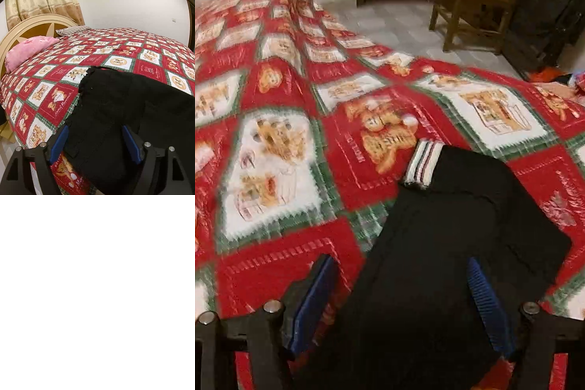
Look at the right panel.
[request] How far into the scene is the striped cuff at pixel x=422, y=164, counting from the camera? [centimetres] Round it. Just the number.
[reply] 15
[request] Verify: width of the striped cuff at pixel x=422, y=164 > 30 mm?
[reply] nope
